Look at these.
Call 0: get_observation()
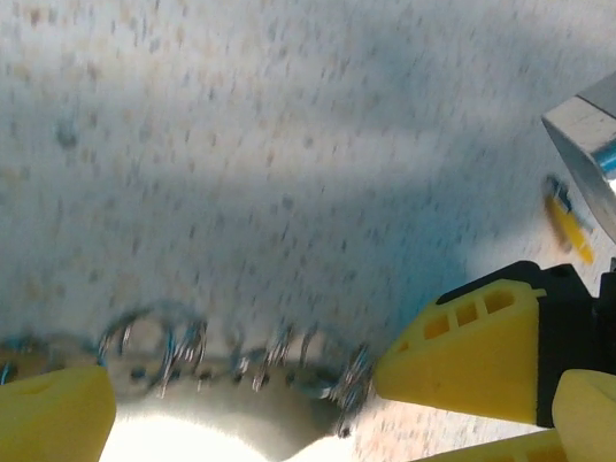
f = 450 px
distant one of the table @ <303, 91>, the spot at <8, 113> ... table @ <303, 91>
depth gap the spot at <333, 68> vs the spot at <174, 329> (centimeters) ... 4.8
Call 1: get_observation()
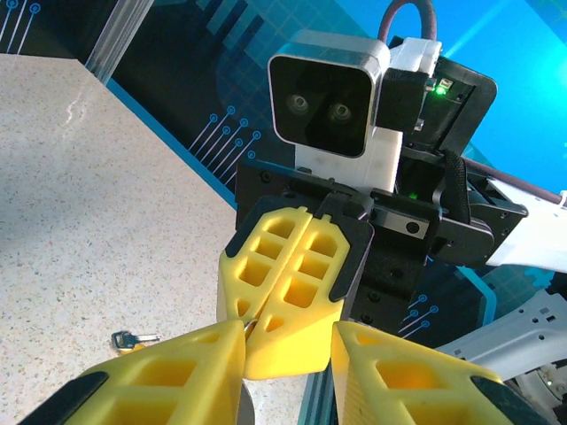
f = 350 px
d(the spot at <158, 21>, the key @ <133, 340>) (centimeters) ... 61.7
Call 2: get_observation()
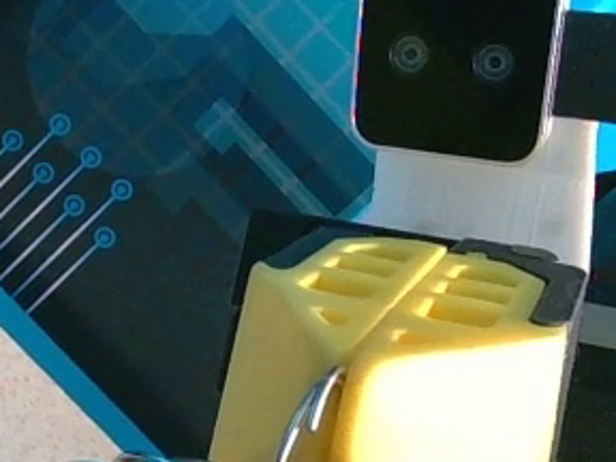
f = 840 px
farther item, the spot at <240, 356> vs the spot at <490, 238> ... spot at <490, 238>
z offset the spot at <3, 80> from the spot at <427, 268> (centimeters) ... 54.4
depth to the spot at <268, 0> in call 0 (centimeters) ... 16.9
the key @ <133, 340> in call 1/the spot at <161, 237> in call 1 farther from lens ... spot at <161, 237> in call 1
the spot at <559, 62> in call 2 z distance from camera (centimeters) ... 17.0
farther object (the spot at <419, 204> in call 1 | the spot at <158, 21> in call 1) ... spot at <158, 21> in call 1
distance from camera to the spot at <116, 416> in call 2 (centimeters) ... 70.7
